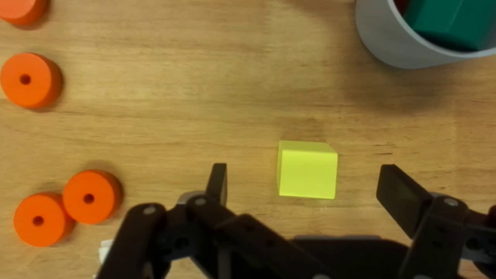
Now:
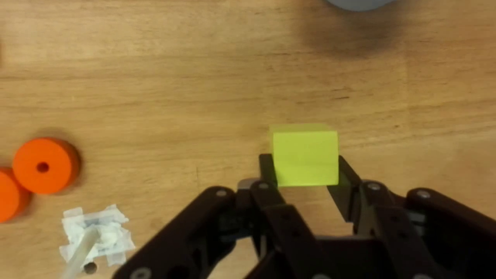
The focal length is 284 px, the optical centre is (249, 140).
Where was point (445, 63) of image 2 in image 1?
out of view
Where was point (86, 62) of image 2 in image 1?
[138, 102]
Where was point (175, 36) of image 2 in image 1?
[222, 83]
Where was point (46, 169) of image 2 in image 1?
[91, 200]
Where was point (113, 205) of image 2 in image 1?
hidden
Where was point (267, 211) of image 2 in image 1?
on the gripper
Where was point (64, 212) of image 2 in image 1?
[102, 242]
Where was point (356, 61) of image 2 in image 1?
[401, 117]
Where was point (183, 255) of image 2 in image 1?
on the gripper
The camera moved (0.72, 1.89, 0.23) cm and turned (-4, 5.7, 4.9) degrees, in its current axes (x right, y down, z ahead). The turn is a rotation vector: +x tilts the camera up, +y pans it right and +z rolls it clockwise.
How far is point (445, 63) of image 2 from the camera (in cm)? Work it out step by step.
Same point in image 1: out of view, so can't triangulate
Depth by eye ≈ 21.2 cm
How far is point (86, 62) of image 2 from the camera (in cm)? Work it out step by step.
Same point in image 1: (138, 102)
Lens distortion: small
Without the rotation = (138, 102) rotated by (4, -5.7, -4.9) degrees = (99, 91)
Parallax in y = 91 - 62 = 29 px
Pixels from centre = 91 - 140 = -49 px
Depth = (focal length · move down - pixels from centre · move ahead) / parallax = (284 · 1.89 - (-49) · 0.23) / 29 = (536.76 - (-11.27)) / 29 = 548.03 / 29 = 18.9 cm
